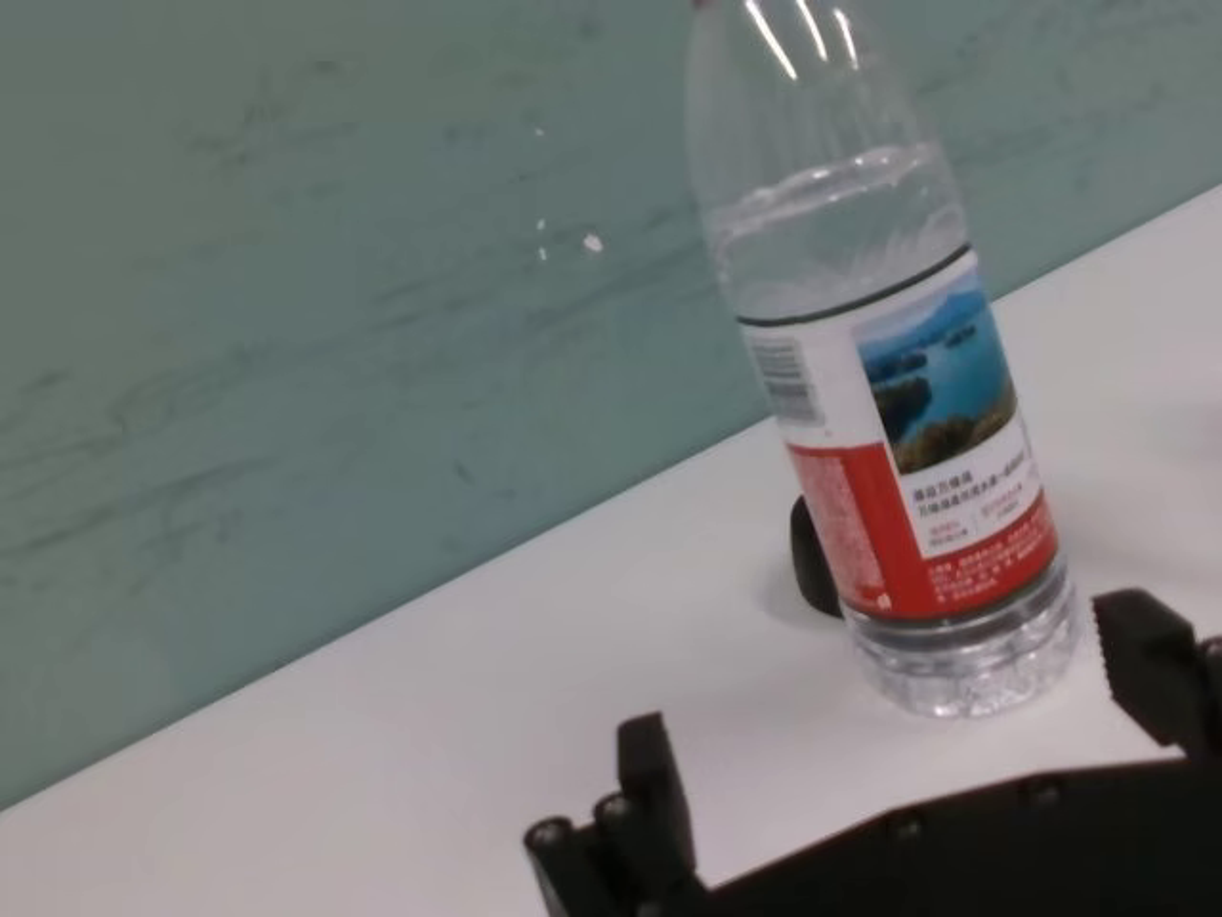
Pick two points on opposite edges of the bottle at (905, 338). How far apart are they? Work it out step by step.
Physical size ≈ 5.8 cm
Edge pixels: (762, 380), (989, 314)
Apparent size = sqrt((989 - 762)^2 + (380 - 314)^2) = 236 px
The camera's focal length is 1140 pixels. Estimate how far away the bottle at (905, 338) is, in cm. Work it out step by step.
Distance = focal length * physical size / apparent size = 1140 * 5.8 / 236 = 28.0 cm
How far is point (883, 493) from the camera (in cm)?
29.4
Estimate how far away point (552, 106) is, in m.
0.55
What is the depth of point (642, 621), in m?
0.45
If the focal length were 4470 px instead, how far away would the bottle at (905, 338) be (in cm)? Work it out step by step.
Distance = focal length * physical size / apparent size = 4470 * 5.8 / 236 = 109.9 cm
